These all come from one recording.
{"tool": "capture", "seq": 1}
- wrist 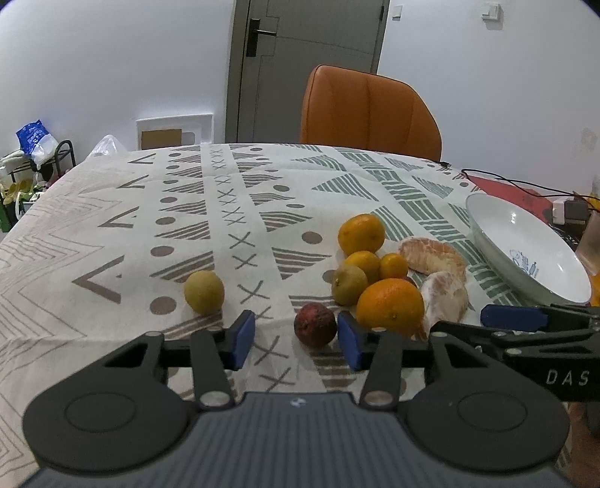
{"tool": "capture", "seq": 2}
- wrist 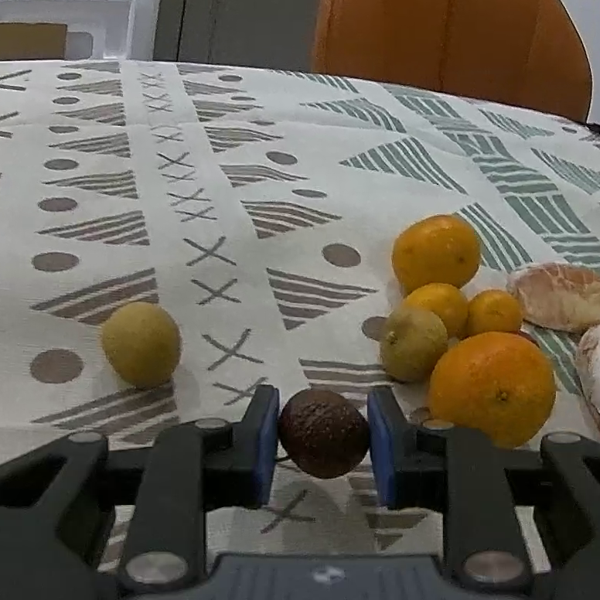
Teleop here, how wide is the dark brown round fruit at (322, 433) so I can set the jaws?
22 mm

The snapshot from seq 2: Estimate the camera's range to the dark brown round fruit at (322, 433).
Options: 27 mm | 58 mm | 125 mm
125 mm

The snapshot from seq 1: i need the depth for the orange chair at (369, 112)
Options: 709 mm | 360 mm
709 mm

